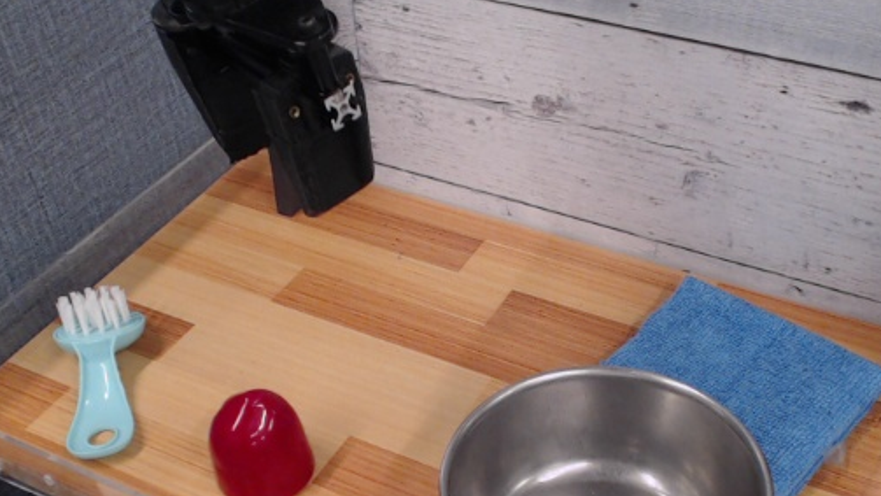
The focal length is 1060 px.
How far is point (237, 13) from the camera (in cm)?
31.0
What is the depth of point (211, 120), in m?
0.367
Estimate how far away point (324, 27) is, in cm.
29.3
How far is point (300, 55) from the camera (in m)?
0.308
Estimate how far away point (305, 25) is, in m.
0.296
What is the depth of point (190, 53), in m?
0.349
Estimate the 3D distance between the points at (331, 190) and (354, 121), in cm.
2.3
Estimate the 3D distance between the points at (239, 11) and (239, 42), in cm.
2.7
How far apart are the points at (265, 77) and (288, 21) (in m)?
0.032
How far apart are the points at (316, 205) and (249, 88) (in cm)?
6.3
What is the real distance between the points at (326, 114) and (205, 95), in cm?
7.5
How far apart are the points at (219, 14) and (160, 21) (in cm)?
5.3
